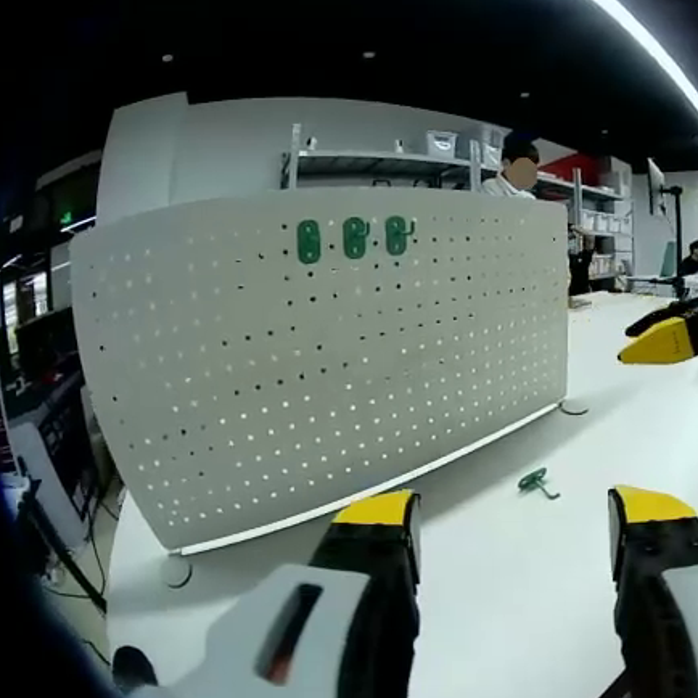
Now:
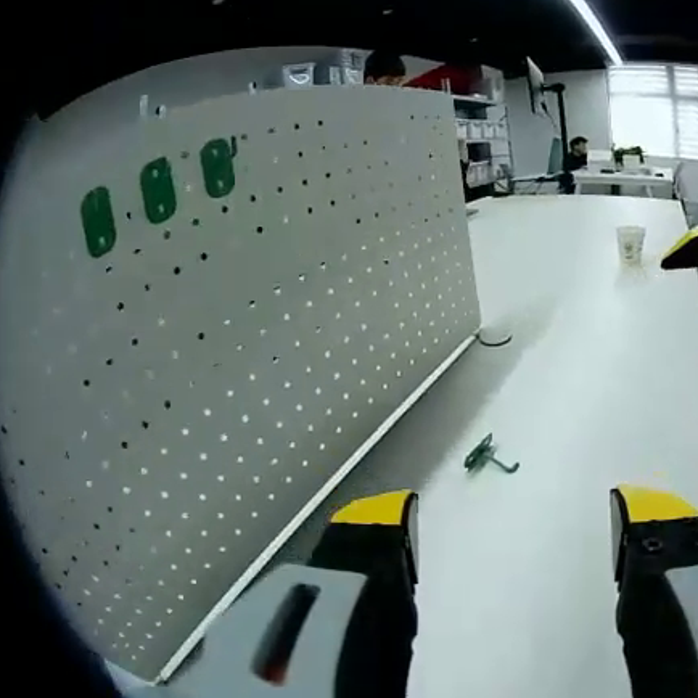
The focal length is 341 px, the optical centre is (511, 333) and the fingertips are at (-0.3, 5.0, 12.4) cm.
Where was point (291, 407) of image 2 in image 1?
[389, 413]
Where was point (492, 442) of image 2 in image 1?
[545, 476]
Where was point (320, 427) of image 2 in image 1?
[404, 436]
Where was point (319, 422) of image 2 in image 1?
[405, 432]
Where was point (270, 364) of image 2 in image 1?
[385, 378]
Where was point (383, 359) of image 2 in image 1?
[480, 398]
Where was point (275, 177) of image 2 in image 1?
[433, 251]
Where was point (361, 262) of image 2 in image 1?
[481, 324]
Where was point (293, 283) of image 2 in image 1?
[431, 326]
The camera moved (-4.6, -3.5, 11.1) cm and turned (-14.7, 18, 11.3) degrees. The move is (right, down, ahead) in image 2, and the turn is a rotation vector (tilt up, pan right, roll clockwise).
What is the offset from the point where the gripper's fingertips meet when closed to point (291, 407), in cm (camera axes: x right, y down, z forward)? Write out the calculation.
Same point in image 1: (389, 413)
Lens distortion: too large to triangulate
Estimated depth ≈ 24.9 cm
Right of the camera ≈ -19.3 cm
Down from the camera ≈ 6.5 cm
Offset = (right, down, depth) − fingertips = (-19.3, 6.5, 24.9) − (-0.3, 5.0, 12.4) = (-19.0, 1.5, 12.5) cm
If I closed now, would that point be between the fingertips? no
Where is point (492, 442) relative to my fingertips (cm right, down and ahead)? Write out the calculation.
Same point in image 1: (545, 476)
Lens distortion: too large to triangulate
Estimated depth ≈ 34.3 cm
Right of the camera ≈ -2.0 cm
Down from the camera ≈ 11.4 cm
Offset = (right, down, depth) − fingertips = (-2.0, 11.4, 34.3) − (-0.3, 5.0, 12.4) = (-1.7, 6.4, 21.9) cm
If I closed now, would that point be between the fingertips? no
